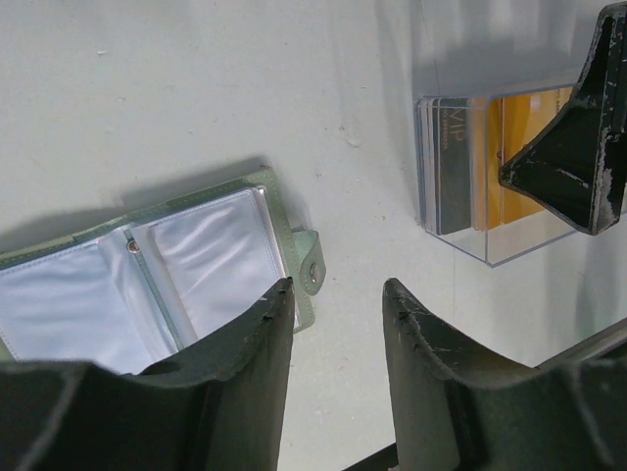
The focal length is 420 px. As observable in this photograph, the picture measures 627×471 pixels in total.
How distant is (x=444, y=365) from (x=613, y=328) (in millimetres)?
442

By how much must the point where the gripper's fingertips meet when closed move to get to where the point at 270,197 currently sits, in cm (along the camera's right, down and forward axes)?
(-3.2, -4.0, 8.5)

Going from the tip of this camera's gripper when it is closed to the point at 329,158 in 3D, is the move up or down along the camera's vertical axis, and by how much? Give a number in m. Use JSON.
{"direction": "up", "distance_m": 0.064}

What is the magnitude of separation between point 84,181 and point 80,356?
0.089 m

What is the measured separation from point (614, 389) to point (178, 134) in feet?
0.694

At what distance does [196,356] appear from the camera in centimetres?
8.2

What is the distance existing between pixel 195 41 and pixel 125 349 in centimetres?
15.9

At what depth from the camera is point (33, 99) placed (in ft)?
0.615

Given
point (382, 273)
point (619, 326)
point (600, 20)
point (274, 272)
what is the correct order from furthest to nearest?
1. point (619, 326)
2. point (382, 273)
3. point (274, 272)
4. point (600, 20)

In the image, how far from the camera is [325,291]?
272 millimetres

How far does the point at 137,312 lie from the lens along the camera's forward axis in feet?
0.728

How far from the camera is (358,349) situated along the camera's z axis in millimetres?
295

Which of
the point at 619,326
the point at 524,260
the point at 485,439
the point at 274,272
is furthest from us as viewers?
the point at 619,326

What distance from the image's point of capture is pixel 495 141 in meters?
0.251

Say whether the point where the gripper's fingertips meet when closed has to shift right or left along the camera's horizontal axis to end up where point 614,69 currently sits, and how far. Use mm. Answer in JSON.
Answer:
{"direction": "right", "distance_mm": 114}

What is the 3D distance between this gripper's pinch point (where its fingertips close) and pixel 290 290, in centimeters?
2.1

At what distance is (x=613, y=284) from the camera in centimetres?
39.7

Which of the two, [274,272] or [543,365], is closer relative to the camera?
[274,272]

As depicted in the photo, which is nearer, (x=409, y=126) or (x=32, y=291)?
(x=32, y=291)

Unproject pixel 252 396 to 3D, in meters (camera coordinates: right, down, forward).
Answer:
(-0.012, 0.031, 0.082)

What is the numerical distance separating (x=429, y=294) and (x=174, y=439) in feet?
0.898

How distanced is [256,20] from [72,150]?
107 mm

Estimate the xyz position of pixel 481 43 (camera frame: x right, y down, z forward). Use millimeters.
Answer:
(108, -123, 262)

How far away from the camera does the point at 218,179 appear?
0.743 feet

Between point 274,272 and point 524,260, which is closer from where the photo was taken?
point 274,272

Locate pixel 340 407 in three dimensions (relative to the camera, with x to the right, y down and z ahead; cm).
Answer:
(2.0, 12.5, 30.4)

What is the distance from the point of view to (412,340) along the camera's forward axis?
90 millimetres
